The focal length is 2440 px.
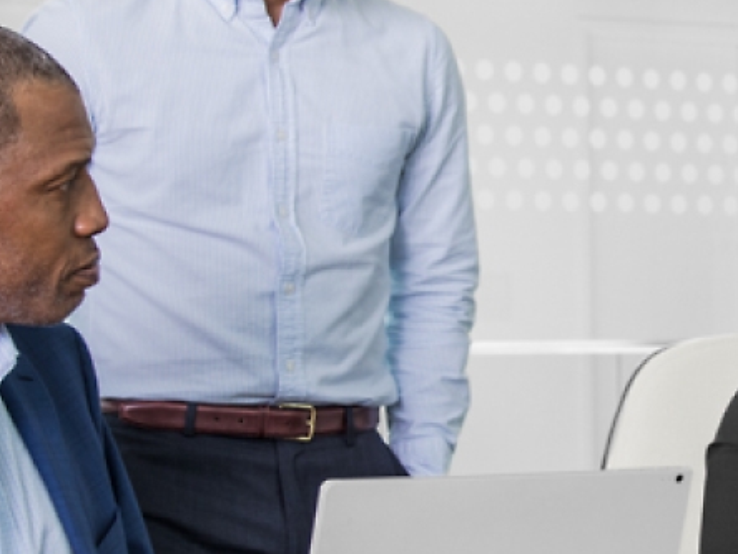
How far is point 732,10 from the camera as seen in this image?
17.5 feet

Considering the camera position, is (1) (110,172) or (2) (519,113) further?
(2) (519,113)

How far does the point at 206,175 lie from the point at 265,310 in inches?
7.1

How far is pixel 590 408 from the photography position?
5.14m

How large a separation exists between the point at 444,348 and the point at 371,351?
0.10 meters

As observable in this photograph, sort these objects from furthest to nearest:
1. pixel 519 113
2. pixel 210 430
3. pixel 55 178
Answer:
1. pixel 519 113
2. pixel 210 430
3. pixel 55 178

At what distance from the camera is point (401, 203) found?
310 centimetres

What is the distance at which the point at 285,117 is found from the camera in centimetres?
295

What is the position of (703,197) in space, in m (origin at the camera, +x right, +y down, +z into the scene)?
(0.73, -0.17, 5.29)

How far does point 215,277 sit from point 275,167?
15cm

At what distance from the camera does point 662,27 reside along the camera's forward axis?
5.23 m

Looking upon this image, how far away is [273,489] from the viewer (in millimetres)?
2827

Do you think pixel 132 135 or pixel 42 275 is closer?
pixel 42 275

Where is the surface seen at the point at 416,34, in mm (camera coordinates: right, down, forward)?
(60, -306, 3083)

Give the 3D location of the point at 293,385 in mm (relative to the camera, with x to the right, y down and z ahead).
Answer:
(-89, 128, 2912)

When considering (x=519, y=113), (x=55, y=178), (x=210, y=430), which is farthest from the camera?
(x=519, y=113)

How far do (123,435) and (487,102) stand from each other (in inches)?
92.6

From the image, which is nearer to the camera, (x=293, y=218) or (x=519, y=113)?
(x=293, y=218)

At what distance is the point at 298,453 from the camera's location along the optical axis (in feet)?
9.42

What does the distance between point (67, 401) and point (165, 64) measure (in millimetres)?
919

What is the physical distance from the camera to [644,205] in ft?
17.1

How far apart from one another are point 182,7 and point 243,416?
0.51m

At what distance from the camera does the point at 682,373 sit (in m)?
2.73
